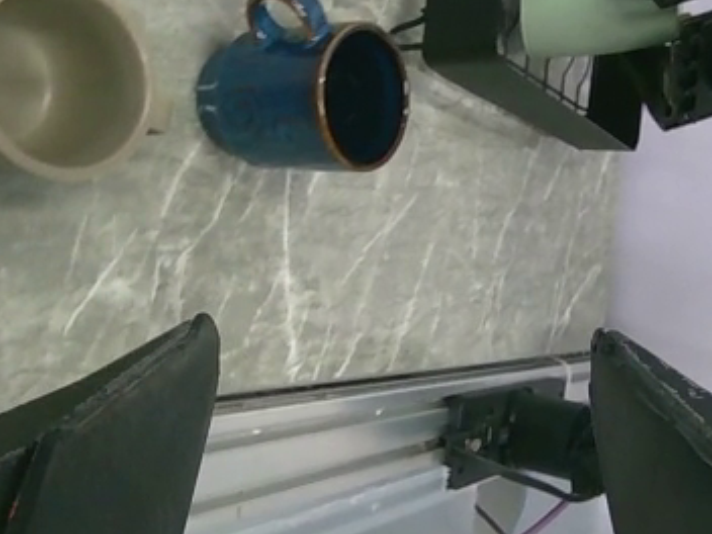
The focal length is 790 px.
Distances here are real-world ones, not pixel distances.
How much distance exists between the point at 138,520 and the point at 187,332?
0.113 feet

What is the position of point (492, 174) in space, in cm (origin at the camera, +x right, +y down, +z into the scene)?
(10.5, -7.1, 60.1)

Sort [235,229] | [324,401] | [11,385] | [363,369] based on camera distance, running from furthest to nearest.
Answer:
1. [363,369]
2. [324,401]
3. [235,229]
4. [11,385]

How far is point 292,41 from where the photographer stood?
1.087 feet

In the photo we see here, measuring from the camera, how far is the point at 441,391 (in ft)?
1.860

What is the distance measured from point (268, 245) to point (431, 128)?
16.9cm

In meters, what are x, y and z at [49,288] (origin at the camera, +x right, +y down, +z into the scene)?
(-0.120, 0.008, 0.323)

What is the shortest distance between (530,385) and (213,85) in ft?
1.382

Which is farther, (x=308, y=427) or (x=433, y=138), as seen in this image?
(x=433, y=138)

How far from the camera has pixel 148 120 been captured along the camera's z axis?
0.949 ft

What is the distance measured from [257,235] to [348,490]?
0.178 m

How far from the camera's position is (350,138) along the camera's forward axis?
0.366 m

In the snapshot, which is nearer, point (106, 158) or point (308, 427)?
point (106, 158)

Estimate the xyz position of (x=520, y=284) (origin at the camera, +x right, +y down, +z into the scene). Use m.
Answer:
(0.140, 0.014, 0.660)

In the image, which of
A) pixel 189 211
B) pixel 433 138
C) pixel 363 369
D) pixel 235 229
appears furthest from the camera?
pixel 433 138

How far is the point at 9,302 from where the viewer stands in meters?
0.311

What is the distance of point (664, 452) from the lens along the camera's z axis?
98 mm

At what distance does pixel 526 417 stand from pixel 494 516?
0.097 metres

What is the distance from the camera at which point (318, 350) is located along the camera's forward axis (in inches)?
18.01

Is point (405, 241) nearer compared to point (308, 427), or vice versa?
point (308, 427)

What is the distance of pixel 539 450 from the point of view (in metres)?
0.607

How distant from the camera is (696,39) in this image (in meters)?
0.462

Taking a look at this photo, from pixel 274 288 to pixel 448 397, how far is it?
0.678 ft
